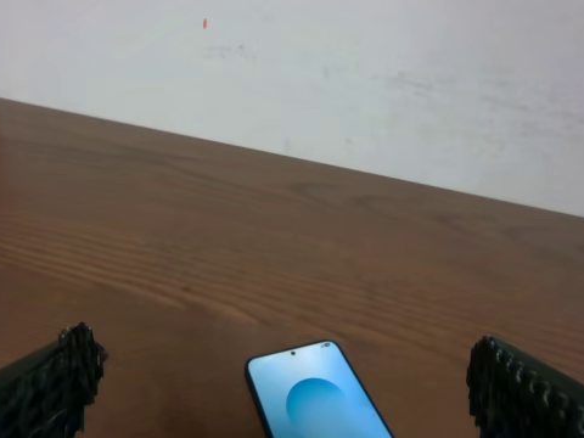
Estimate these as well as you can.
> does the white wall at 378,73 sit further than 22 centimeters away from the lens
yes
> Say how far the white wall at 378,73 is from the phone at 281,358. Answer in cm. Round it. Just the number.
41
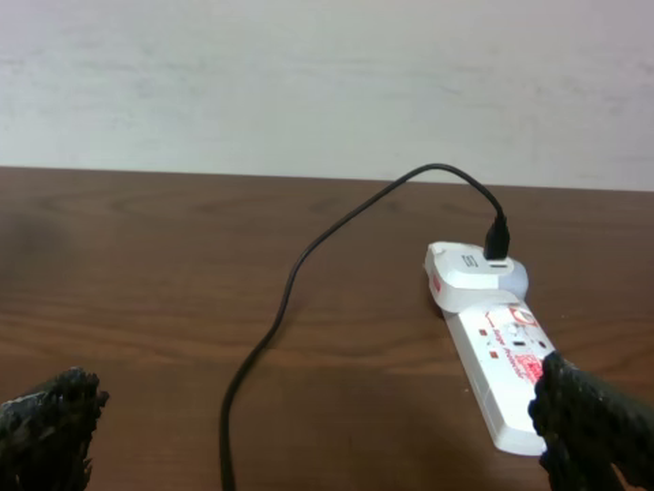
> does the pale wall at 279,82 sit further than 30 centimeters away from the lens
yes
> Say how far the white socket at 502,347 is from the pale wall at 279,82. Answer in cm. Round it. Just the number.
41
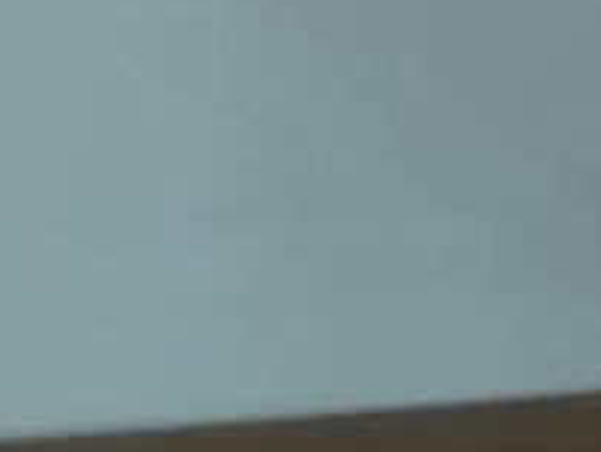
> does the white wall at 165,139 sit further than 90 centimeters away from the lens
no
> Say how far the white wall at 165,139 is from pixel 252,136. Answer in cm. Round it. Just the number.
5
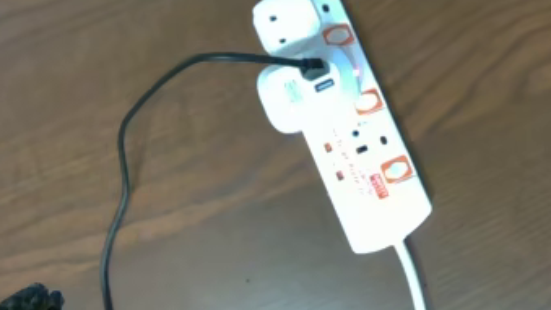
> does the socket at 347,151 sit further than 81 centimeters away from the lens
no
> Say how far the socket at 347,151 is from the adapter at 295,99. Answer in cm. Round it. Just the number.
6
